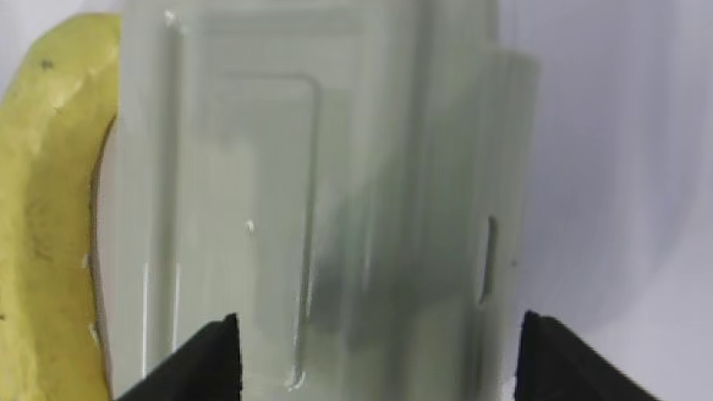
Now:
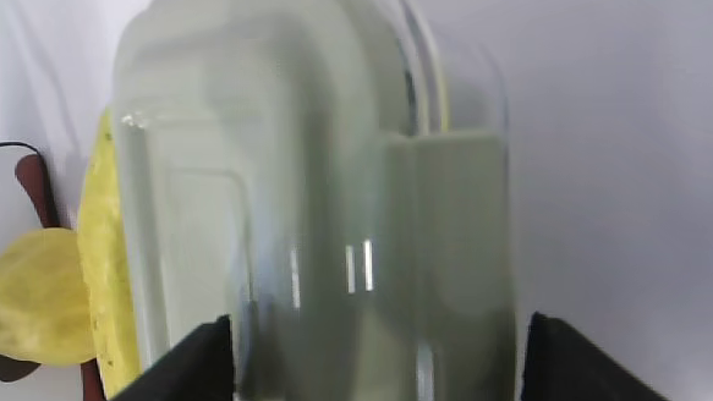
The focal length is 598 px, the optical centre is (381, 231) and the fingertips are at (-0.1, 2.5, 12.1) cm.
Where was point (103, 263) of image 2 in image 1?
[8, 204]
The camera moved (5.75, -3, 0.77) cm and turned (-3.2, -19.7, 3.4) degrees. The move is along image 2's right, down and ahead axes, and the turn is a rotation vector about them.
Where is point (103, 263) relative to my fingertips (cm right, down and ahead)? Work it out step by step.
In image 1: (8, 204)
Lens distortion: small
With the camera's turn undone = (8, 204) rotated by (3.2, 19.7, -3.4) degrees = (249, 190)
Disparity in x = 249 - 103 = 146 px
Pixels from centre = 249 - 381 = -132 px
Depth = (focal length * move right - pixels from centre * move ahead) / disparity = (598 * 5.75 - (-132) * 0.77) / 146 = (3438.5 - (-101.64)) / 146 = 3540.14 / 146 = 24.2 cm
Right of the camera = (x - centre x) * depth / focal length = (103 - 381) * 24.2 / 598 = -11.3 cm
Down from the camera = (y - centre y) * depth / focal length = (263 - 231) * 24.2 / 598 = 1.3 cm
Offset = (right, down, depth) - fingertips = (-11.3, 1.3, 24.2) - (-0.1, 2.5, 12.1) = (-11.2, -1.2, 12.1) cm
Would closing now pinch that exact spot? no
